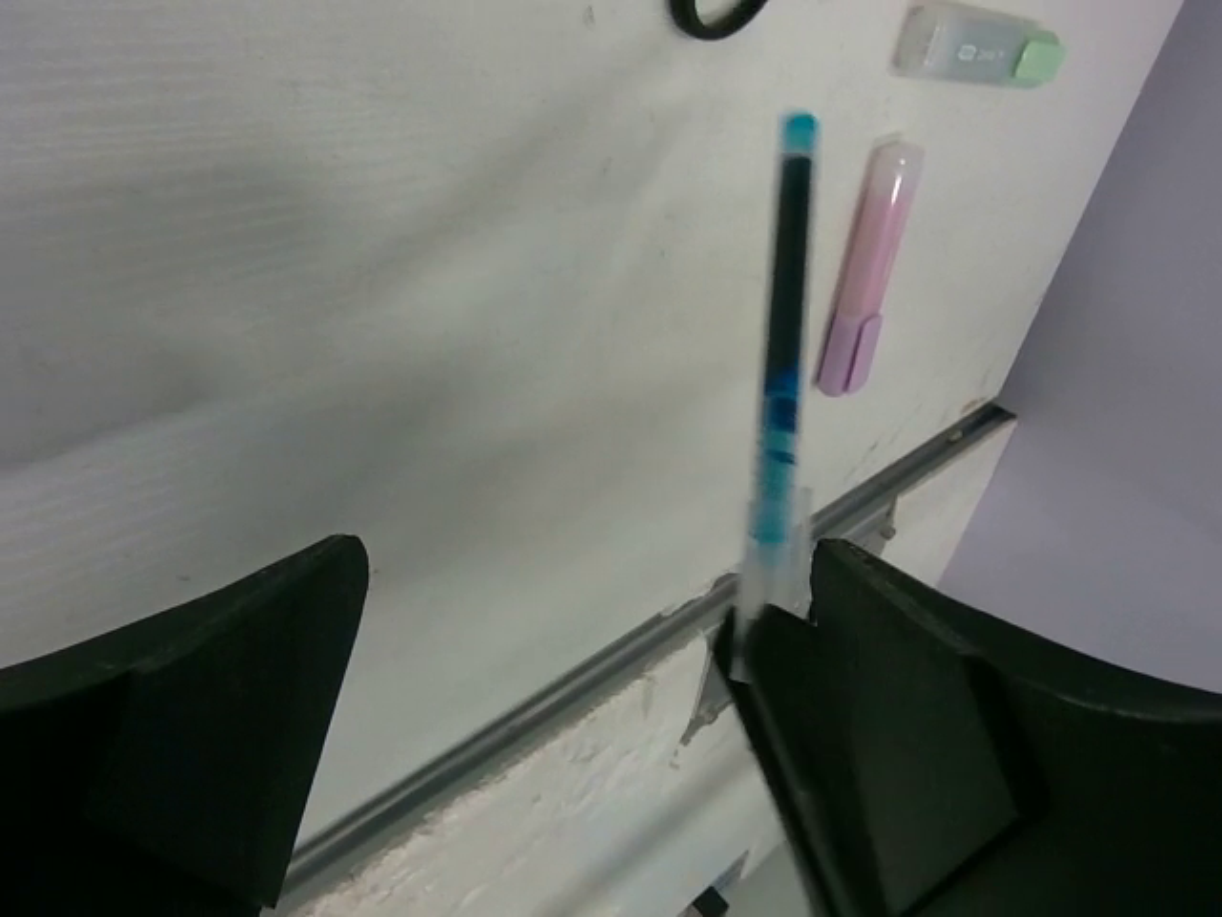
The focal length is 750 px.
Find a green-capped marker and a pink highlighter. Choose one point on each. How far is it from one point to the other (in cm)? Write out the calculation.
Green-capped marker: pixel (978, 42), depth: about 28.2 cm
Pink highlighter: pixel (863, 268), depth: about 32.4 cm
Gap across the image: about 8.1 cm
Depth gap = 32.4 - 28.2 = 4.2 cm
Total distance = sqrt(gap across the image^2 + depth gap^2) = sqrt(8.1^2 + 4.2^2) = 9.1 cm
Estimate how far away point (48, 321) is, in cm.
13.9
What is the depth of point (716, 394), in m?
0.311
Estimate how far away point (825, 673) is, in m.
0.149
